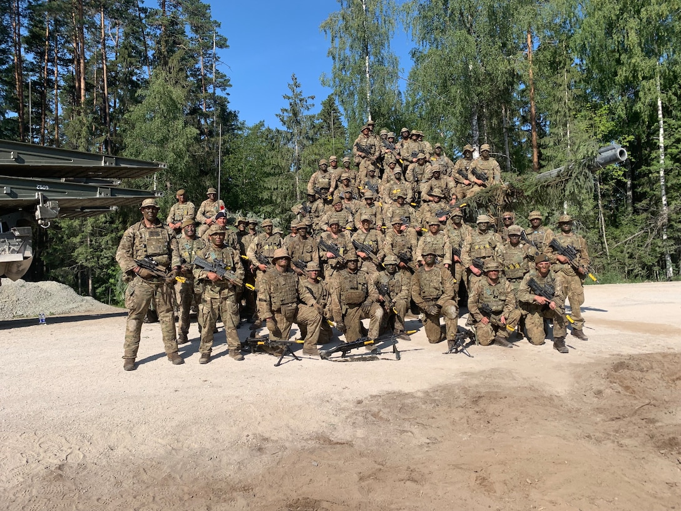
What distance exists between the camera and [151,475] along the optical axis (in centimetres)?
367

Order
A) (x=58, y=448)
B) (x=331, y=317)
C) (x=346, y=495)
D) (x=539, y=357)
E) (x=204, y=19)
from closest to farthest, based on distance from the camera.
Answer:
(x=346, y=495) → (x=58, y=448) → (x=539, y=357) → (x=331, y=317) → (x=204, y=19)

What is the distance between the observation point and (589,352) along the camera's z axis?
23.6 feet

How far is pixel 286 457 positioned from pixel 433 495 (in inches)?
53.1

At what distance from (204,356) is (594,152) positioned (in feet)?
28.1

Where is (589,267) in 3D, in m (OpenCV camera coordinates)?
(4.87, 0.23, 8.63)

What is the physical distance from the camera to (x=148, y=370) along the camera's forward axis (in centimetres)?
659

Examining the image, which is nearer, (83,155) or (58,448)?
(58,448)

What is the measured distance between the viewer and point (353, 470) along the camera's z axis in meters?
3.68

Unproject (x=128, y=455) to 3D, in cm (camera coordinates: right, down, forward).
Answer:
(-192, 182, 400)

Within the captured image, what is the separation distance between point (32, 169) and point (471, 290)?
9727mm

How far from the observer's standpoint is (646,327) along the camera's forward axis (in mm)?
8883

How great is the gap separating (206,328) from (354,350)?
2.46 m

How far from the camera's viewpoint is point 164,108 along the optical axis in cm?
2144

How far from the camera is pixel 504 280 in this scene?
8.11m

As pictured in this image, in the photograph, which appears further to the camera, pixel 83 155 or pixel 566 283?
pixel 83 155

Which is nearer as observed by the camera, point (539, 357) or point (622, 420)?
point (622, 420)

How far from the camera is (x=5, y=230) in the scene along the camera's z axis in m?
9.60

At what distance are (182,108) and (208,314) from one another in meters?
19.4

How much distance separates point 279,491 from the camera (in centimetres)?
342

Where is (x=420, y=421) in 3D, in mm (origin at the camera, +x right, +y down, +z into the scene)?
(846, 1742, 4641)

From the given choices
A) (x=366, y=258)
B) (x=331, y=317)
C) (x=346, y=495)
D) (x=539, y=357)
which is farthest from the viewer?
(x=366, y=258)

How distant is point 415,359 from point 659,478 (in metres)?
3.76
